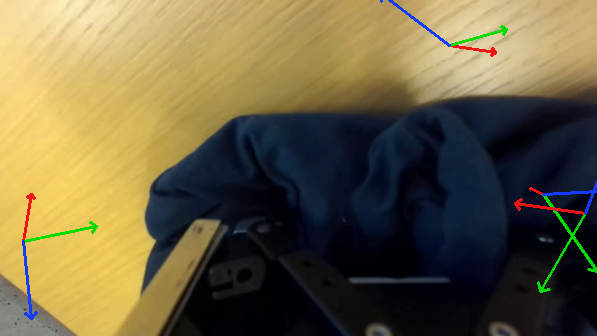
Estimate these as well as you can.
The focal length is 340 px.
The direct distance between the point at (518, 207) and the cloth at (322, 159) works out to 3 inches.
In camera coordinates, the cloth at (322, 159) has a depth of 5 inches.
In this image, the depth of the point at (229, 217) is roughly 5 inches.
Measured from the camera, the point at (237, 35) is 6 inches away.
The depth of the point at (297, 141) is 5 inches.
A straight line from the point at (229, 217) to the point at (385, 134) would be 3 inches long.
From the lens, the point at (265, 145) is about 5 inches away.
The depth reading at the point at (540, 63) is 5 inches.
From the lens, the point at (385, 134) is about 5 inches away.
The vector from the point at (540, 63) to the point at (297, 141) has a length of 4 inches.
